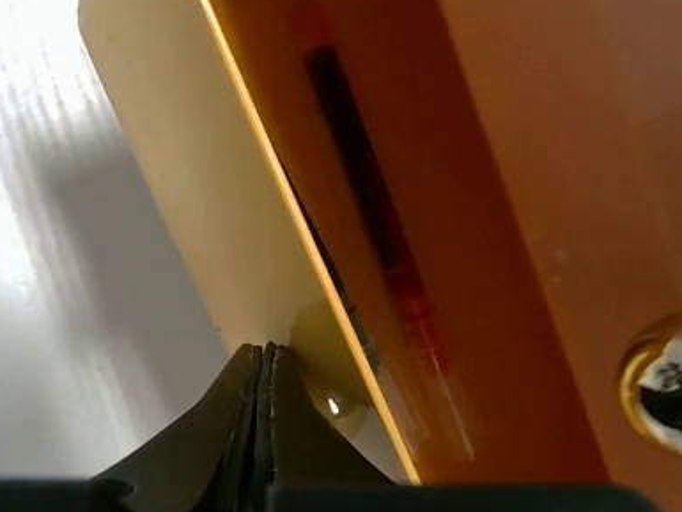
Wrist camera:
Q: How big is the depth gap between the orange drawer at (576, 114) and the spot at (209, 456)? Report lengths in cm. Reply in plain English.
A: Approximately 3 centimeters.
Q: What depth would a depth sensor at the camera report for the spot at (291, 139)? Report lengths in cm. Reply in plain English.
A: It's 20 centimeters away.
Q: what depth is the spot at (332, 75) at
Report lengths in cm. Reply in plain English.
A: 20 centimeters, roughly.
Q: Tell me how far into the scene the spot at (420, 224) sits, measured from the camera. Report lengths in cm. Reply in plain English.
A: About 21 centimeters from the camera.
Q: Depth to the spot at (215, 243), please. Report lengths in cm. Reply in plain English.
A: I'd estimate 16 centimeters.
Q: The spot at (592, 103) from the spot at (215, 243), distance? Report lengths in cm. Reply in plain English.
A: Straight line: 8 centimeters.
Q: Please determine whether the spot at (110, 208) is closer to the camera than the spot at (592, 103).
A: No
